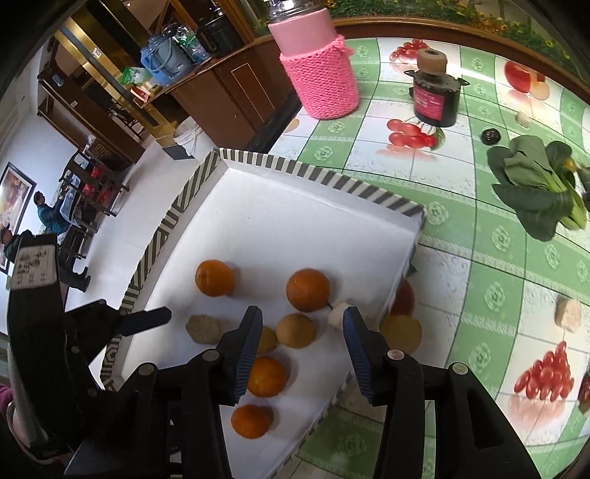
**Are the camera and the surface at (125, 368) separated by more than 50cm?**
No.

**Find the depth of the surface at (243, 252). Use cm.**
Approx. 20.5cm.

**Distance from camera to the surface at (416, 180) minus distance to the surface at (263, 343): what is it, in cm?**
Approx. 2.9cm.

**Is the surface at (168, 221) more than 12cm from where the picture was taken?**
Yes.

**Estimate depth: the surface at (307, 59). Use cm.**
Approx. 17.1cm.

**Is the surface at (136, 143) less than 560cm away from where the picture was taken?**
Yes.

